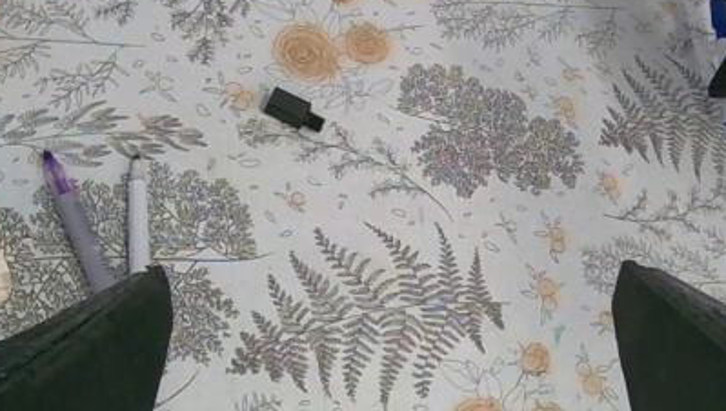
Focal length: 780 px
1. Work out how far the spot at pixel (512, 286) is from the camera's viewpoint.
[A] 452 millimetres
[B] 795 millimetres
A
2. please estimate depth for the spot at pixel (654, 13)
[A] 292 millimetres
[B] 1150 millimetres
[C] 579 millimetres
C
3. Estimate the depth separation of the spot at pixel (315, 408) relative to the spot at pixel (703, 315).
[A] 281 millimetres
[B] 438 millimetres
A
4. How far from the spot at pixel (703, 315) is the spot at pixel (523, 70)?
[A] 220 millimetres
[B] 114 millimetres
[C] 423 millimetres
C
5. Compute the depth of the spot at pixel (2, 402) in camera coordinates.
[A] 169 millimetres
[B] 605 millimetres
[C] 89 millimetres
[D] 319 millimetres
C
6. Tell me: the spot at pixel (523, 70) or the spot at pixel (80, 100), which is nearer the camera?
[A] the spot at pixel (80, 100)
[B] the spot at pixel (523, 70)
A
